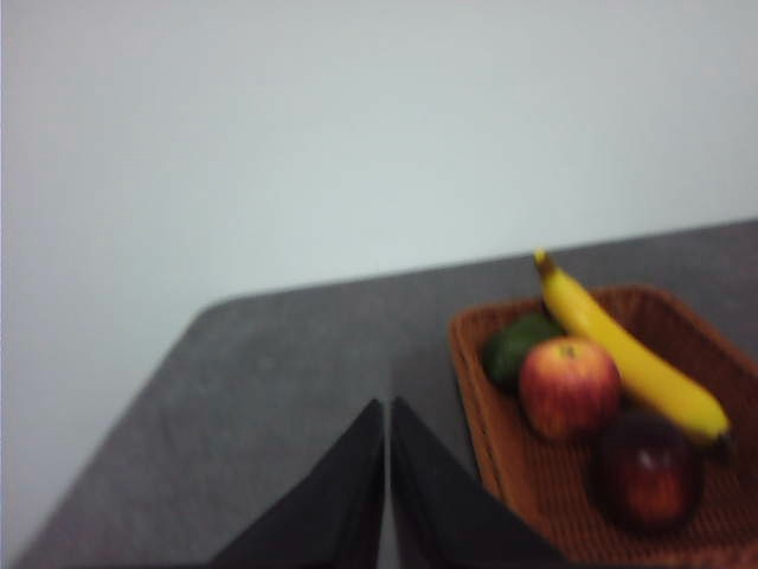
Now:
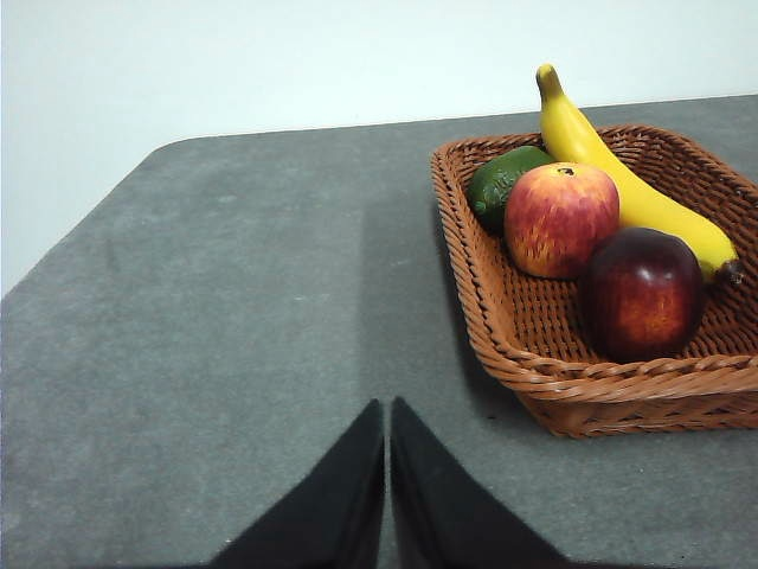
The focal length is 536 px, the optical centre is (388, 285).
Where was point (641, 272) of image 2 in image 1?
[641, 456]
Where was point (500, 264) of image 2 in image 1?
[519, 429]
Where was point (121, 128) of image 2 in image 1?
[169, 294]
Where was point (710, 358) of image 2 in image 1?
[706, 554]
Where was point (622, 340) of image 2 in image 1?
[634, 518]
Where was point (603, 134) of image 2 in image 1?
[601, 298]
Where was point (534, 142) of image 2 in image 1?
[539, 309]
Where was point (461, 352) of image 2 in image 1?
hidden
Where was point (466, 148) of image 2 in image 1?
[478, 317]
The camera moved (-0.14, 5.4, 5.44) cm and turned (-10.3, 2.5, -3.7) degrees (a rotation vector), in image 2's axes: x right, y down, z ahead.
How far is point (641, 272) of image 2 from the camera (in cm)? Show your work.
Match in image 1: (641, 456)
Lens distortion: small
Corrected for the turn = (641, 456) rotated by (10.3, -2.5, 3.7) degrees = (595, 367)
Parallax in y = 367 − 272 = 95 px
Pixels from centre = 367 − 285 = 82 px
Depth = (focal length × move down − pixels from centre × move ahead) / parallax = (536 × 5.4 − 82 × 5.44) / 95 = (2894.4 − 446.08) / 95 = 2448.32 / 95 = 25.8 cm
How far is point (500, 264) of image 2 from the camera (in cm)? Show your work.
Match in image 1: (519, 429)
Lens distortion: small
Corrected for the turn = (519, 429) rotated by (10.3, -2.5, 3.7) degrees = (485, 336)
Parallax in y = 336 − 264 = 72 px
Pixels from centre = 336 − 285 = 51 px
Depth = (focal length × move down − pixels from centre × move ahead) / parallax = (536 × 5.4 − 51 × 5.44) / 72 = (2894.4 − 277.44) / 72 = 2616.96 / 72 = 36.3 cm
